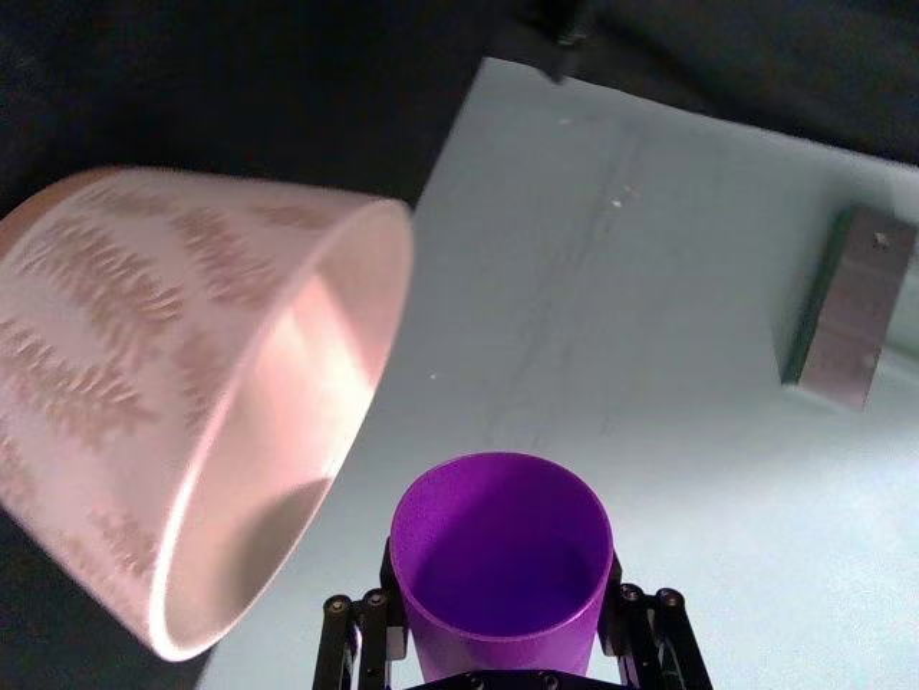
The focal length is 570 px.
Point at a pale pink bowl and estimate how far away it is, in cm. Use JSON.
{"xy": [188, 404], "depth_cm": 10.6}
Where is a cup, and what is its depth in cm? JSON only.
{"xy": [501, 565], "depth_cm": 16.6}
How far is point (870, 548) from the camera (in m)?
0.722
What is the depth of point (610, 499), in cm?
73.5
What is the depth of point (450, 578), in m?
0.163
